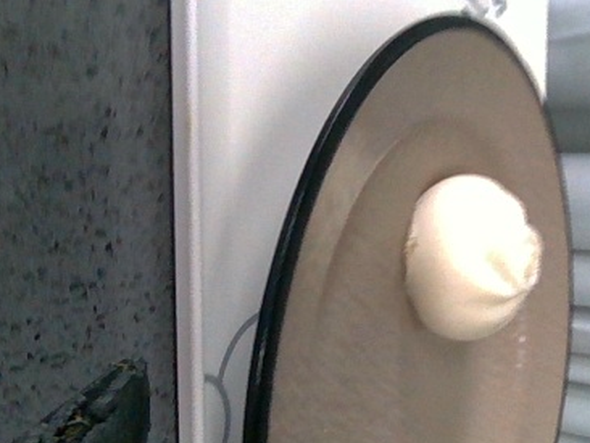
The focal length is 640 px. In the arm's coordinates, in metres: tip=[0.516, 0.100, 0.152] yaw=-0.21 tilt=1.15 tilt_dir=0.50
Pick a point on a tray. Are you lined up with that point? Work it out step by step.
Tray: pixel (302, 37)
Going straight down, the gripper lands at: (48, 352)
Offset right in the image ≈ 0.076 m
Offset up in the image ≈ 0.101 m
Image right, in the arm's axes = (cos(yaw), sin(yaw)) = (cos(-0.21), sin(-0.21)) = (0.978, -0.208)
Image up, in the arm's axes = (-sin(yaw), cos(yaw)) = (0.208, 0.978)
Move = offset right × image right + offset up × image up = 0.076 × (0.978, -0.208) + 0.101 × (0.208, 0.978) = (0.095, 0.083) m
Target = tip + move = (0.516, 0.100) + (0.095, 0.083) = (0.611, 0.183) m
Length of the move = √(0.095² + 0.083²) = 0.126 m
Lined up (within 0.02 m)? 0.126 ≥ 0.02, so no
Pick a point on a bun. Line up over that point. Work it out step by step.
Bun: pixel (474, 255)
Going straight down, the gripper lands at: (48, 352)
Offset right in the image ≈ 0.109 m
Offset up in the image ≈ 0.029 m
Image right, in the arm's axes = (cos(yaw), sin(yaw)) = (cos(-0.21), sin(-0.21)) = (0.978, -0.208)
Image up, in the arm's axes = (-sin(yaw), cos(yaw)) = (0.208, 0.978)
Move = offset right × image right + offset up × image up = 0.109 × (0.978, -0.208) + 0.029 × (0.208, 0.978) = (0.113, 0.006) m
Target = tip + move = (0.516, 0.100) + (0.113, 0.006) = (0.629, 0.106) m
Length of the move = √(0.113² + 0.006²) = 0.113 m
Lined up to begin with (within 0.02 m)? 0.113 ≥ 0.02, so no
